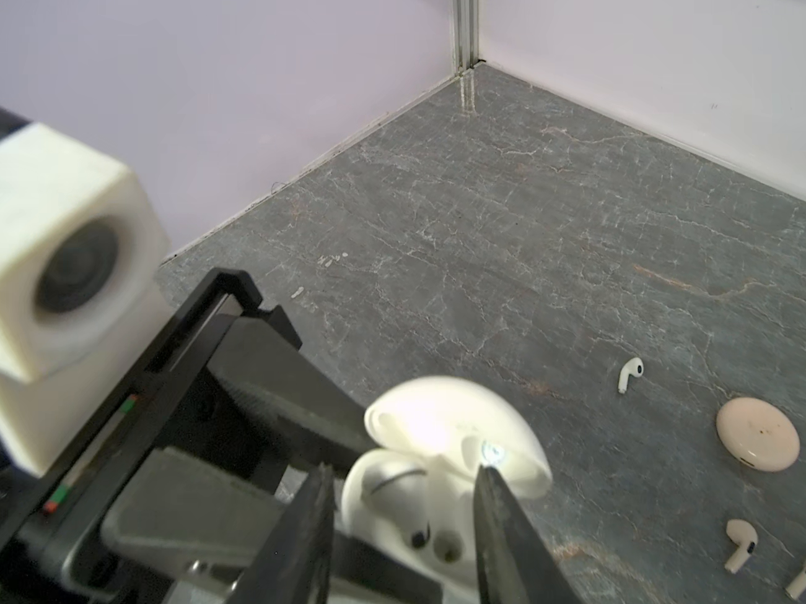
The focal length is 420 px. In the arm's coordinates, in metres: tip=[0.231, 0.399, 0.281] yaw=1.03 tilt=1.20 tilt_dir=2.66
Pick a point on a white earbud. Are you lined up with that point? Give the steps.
White earbud: at (393, 482)
Going straight down, the gripper lands at: (400, 496)
Gap right in the image ≈ -0.002 m
Gap up in the image ≈ 0.003 m
Image right, in the arm's axes = (cos(yaw), sin(yaw)) = (cos(1.03), sin(1.03)) = (0.515, 0.857)
Image up, in the arm's axes = (-sin(yaw), cos(yaw)) = (-0.857, 0.515)
Move = gap right * image right + gap up * image up = -0.002 * (0.515, 0.857) + 0.003 * (-0.857, 0.515) = (-0.004, 0.000) m
Goal = tip + move = (0.231, 0.399) + (-0.004, 0.000) = (0.227, 0.399) m
Length of the move = sqrt((-0.004)^2 + 0.000^2) = 0.004 m
Lined up (within 0.02 m)? 0.004 < 0.02, so yes
